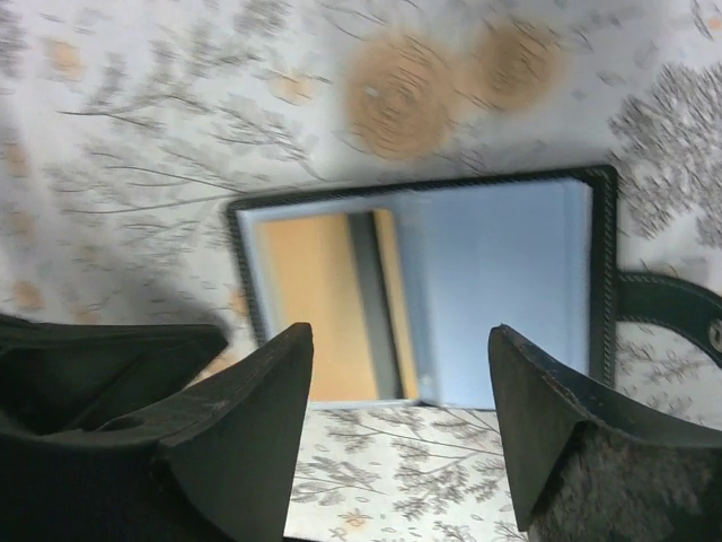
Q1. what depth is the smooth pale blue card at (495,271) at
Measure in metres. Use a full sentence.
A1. The range from the camera to the smooth pale blue card at (495,271) is 0.187 metres.

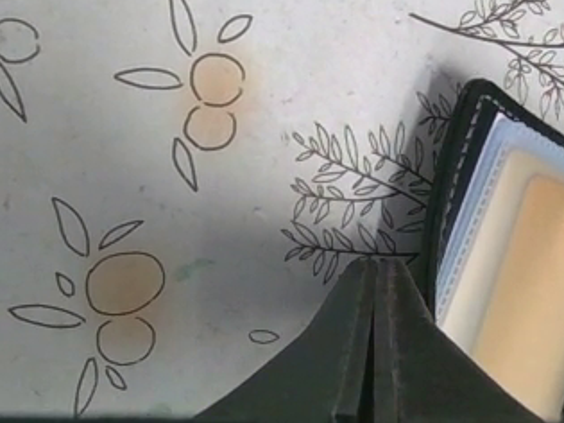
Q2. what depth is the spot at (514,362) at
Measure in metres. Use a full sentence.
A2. The range from the camera to the spot at (514,362) is 0.167 metres.

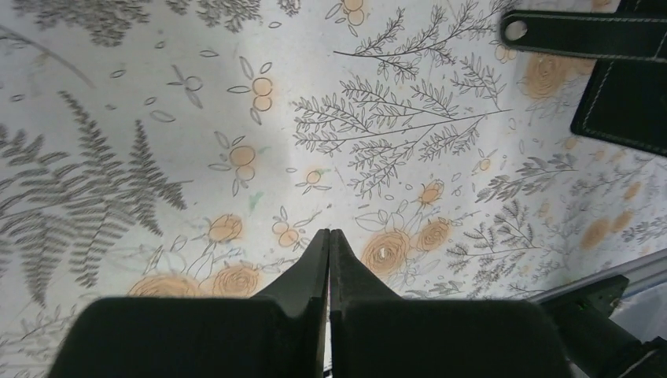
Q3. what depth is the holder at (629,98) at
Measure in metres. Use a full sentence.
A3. The range from the camera to the holder at (629,98) is 0.169 metres.

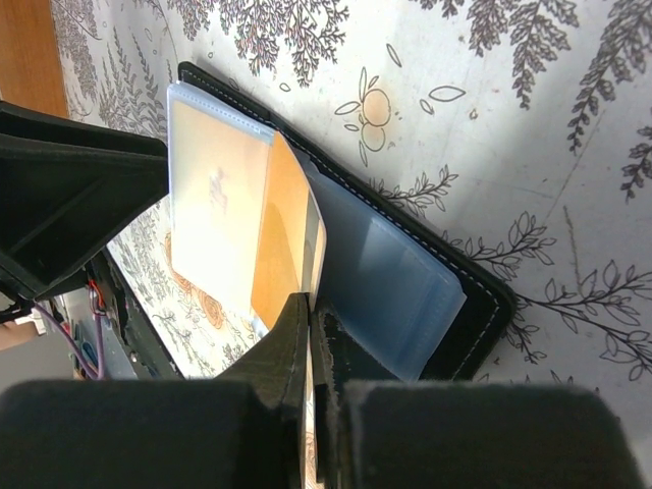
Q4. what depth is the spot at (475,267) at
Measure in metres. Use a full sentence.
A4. The range from the camera to the spot at (475,267) is 0.107 metres.

